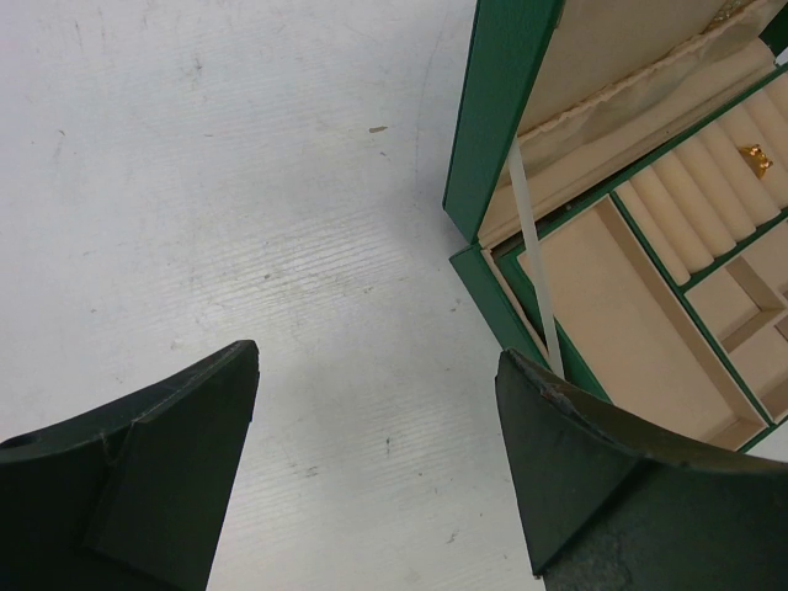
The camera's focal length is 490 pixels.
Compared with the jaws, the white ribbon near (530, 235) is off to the right.
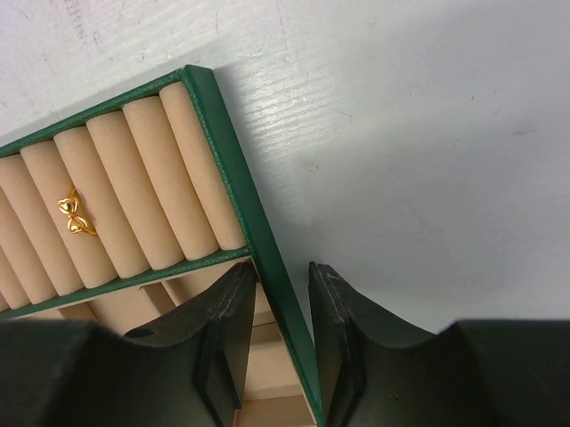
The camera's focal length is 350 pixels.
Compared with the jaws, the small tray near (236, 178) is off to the left.
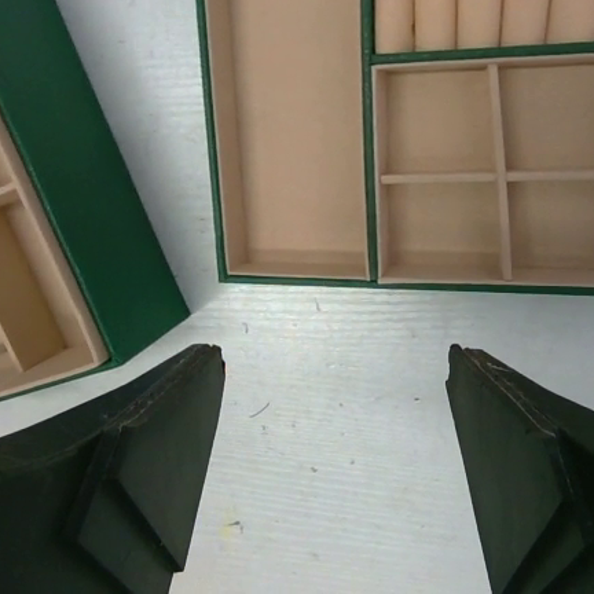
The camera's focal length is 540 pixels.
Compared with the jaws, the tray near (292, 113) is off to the left.
